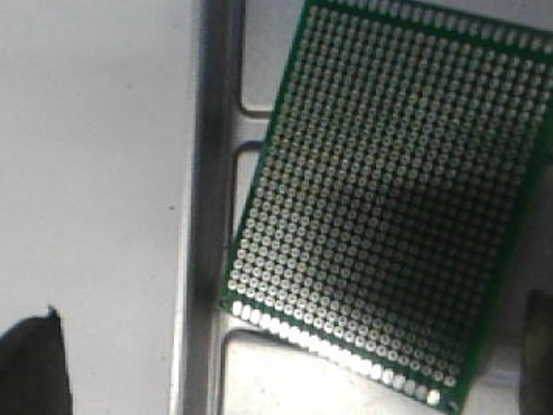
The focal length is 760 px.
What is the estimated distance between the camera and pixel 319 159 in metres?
0.17

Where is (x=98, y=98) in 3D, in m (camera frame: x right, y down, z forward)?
(-0.047, -0.029, 0.202)

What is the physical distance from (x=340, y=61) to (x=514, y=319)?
6.6 centimetres

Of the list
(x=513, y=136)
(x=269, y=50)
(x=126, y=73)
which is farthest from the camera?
(x=126, y=73)

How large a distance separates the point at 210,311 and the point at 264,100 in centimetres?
5.2

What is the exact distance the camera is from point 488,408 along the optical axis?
161 millimetres

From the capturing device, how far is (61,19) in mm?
206

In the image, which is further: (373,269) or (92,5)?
(92,5)

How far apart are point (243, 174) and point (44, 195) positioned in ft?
0.20

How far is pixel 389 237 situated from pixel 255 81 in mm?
49

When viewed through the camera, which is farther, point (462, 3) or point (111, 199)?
point (111, 199)

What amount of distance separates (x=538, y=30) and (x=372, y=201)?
0.162 feet

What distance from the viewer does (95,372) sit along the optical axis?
0.20 meters

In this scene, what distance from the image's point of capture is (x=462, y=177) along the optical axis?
0.525 ft

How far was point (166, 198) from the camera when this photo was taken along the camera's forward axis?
0.638 ft

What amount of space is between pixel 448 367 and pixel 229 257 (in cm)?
5.6

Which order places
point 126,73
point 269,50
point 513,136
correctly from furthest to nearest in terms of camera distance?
point 126,73
point 269,50
point 513,136

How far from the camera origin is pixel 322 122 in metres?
0.17

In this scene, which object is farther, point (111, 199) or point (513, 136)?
point (111, 199)

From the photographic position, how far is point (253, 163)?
0.18m

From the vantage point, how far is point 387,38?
166 millimetres

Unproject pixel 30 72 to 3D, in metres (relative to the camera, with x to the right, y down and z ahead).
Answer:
(-0.068, -0.038, 0.211)

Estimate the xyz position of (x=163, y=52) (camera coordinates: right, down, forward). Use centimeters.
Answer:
(-2.9, -4.0, 19.4)
